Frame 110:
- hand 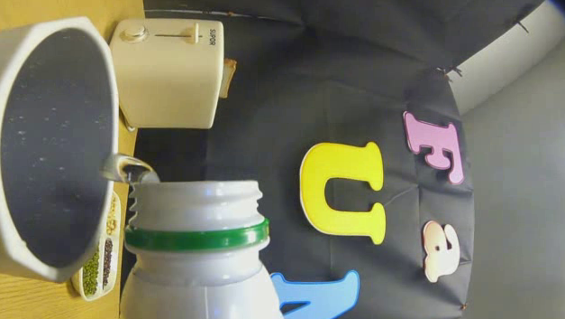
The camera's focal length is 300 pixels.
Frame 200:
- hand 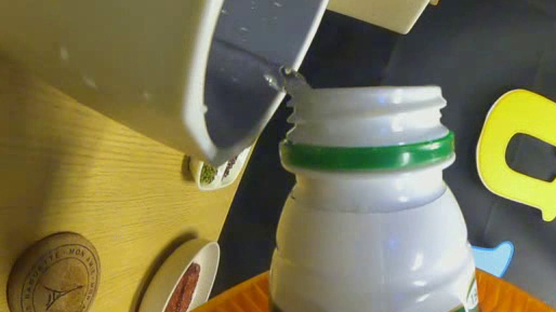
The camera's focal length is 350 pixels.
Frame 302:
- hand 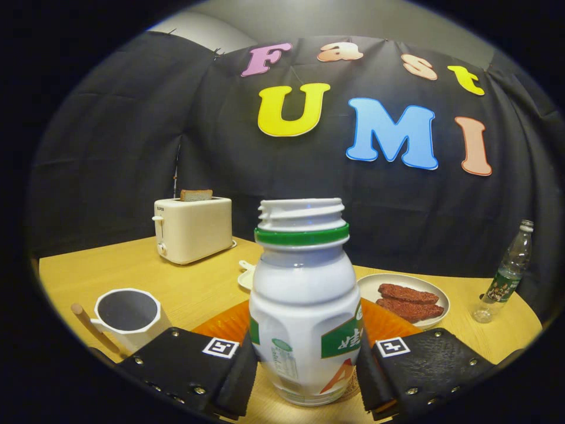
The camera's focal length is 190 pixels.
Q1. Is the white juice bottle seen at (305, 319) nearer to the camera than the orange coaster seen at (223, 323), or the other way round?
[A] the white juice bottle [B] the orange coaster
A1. A

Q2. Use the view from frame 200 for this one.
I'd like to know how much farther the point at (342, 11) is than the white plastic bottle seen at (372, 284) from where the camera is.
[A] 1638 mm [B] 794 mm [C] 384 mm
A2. C

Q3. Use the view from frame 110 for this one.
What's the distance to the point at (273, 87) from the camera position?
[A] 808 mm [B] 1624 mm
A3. A

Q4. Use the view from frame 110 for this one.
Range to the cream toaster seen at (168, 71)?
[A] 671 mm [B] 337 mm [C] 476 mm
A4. B

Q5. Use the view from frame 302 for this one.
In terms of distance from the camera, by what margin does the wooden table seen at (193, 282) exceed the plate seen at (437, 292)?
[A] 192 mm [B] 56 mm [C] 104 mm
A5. C

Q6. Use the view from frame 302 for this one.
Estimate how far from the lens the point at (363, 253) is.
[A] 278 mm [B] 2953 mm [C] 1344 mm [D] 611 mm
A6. D

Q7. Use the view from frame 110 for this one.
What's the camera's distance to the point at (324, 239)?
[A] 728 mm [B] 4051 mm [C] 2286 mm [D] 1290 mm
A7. A

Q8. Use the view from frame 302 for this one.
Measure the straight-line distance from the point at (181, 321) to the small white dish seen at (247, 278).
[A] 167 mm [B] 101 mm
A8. A

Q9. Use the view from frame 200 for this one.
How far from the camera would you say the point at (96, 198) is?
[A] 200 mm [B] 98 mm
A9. A

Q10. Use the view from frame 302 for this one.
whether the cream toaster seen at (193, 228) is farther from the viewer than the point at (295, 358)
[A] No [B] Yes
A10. B

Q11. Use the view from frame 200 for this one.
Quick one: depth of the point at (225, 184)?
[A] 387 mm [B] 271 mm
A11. A

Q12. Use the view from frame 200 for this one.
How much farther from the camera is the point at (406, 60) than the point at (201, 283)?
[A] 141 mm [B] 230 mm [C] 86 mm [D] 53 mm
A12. B

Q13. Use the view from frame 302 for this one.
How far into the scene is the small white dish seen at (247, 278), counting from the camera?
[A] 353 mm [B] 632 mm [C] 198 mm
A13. A

